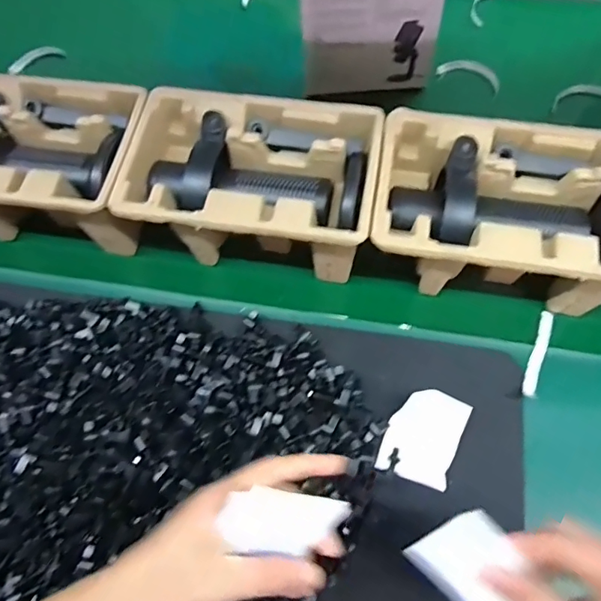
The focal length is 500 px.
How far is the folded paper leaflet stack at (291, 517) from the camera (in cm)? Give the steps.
Edge pixels: (217, 514), (347, 518)
Physical size: about 7.4 cm
Apparent size = sqrt((347 - 217)^2 + (518 - 514)^2) = 130 px
Depth = focal length * physical size / apparent size = 500 * 7.4 / 130 = 28.5 cm
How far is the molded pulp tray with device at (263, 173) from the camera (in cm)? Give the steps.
Edge pixels: (122, 163), (374, 198)
Physical size: about 24.7 cm
Apparent size = sqrt((374 - 122)^2 + (198 - 163)^2) = 254 px
Depth = focal length * physical size / apparent size = 500 * 24.7 / 254 = 48.6 cm
